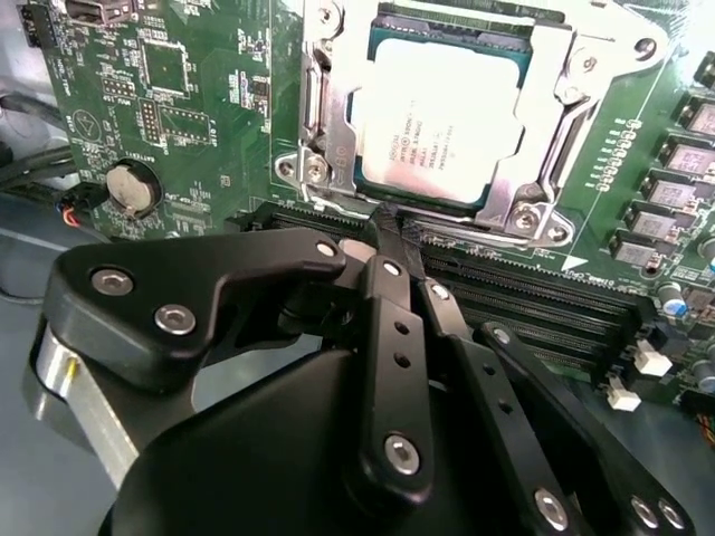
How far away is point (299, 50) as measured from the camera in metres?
0.133

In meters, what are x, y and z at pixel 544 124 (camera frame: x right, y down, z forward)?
(0.052, -0.039, 0.121)

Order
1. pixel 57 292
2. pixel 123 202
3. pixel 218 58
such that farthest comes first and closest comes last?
1. pixel 123 202
2. pixel 218 58
3. pixel 57 292

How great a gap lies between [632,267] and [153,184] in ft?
0.579

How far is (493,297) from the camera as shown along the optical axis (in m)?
0.162

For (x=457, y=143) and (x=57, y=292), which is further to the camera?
(x=457, y=143)

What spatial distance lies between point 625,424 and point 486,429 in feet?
0.404

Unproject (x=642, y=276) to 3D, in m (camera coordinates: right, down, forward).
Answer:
(0.094, 0.004, 0.144)

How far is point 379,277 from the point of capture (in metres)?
0.109

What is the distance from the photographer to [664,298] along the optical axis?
5.51 inches

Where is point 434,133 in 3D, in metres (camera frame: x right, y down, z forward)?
(0.023, -0.038, 0.128)

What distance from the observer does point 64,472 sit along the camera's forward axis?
0.429 feet

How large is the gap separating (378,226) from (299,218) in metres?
0.035

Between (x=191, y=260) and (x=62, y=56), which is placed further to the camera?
(x=62, y=56)

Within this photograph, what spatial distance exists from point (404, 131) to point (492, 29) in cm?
3.4

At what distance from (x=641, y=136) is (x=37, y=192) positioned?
0.853 ft

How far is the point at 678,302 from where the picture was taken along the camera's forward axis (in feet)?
0.449

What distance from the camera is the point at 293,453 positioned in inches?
2.47

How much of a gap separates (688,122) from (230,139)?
13.7cm

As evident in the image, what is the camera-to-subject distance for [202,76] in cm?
14.6

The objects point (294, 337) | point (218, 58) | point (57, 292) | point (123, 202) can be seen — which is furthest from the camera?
point (123, 202)

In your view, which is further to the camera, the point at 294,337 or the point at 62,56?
the point at 62,56

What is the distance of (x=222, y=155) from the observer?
6.39 inches
